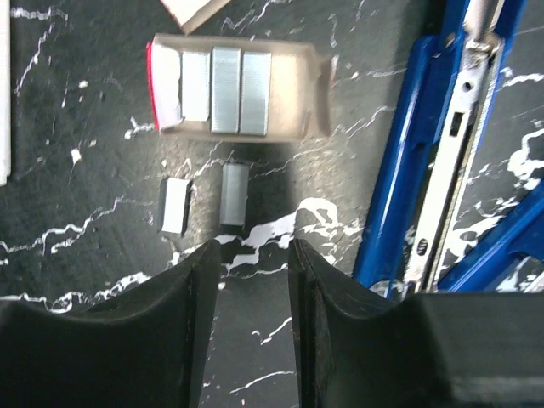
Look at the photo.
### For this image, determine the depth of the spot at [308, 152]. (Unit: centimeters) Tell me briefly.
The range from the camera to the spot at [308, 152] is 17 cm.

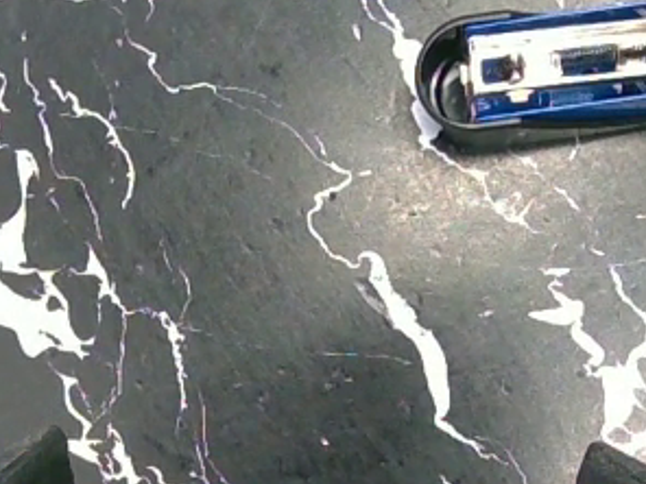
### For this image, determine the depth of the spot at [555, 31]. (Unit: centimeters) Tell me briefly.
The range from the camera to the spot at [555, 31] is 20 cm.

